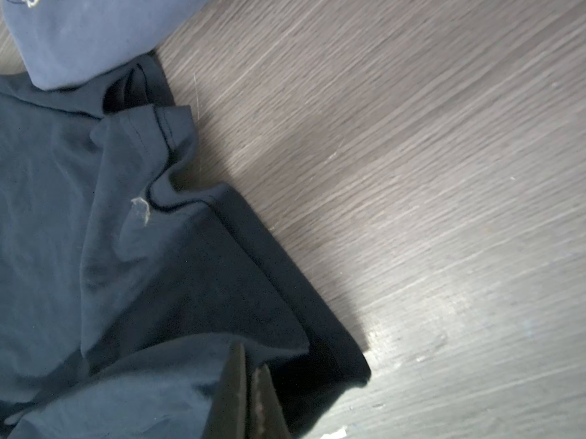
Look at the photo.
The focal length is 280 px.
[request] Please tell me the depth of the spot at pixel (355, 43) as seen from the camera. (in cm) Roughly is fine.
[reply] Maybe 16cm.
[request] What is the distance between the spot at pixel (355, 43) and the spot at pixel (561, 288), measured point to point? (in cm) Roughly is fine.
[reply] Somewhere around 16cm.
[request] Tell me the distance from the viewpoint to the spot at pixel (83, 177). (in cm) Roughly is fine.
[reply] About 21cm from the camera.
[request] Need depth of the spot at pixel (60, 65) from the camera. (in cm) Roughly is fine.
[reply] 16cm.
[request] Checking: how far is the spot at pixel (369, 33) from my camera right now? (in cm) Roughly is fine.
[reply] Approximately 16cm.
[request] From this vantage point, how far off is the spot at pixel (492, 414)? (in cm) Roughly is fine.
[reply] Looks like 18cm.
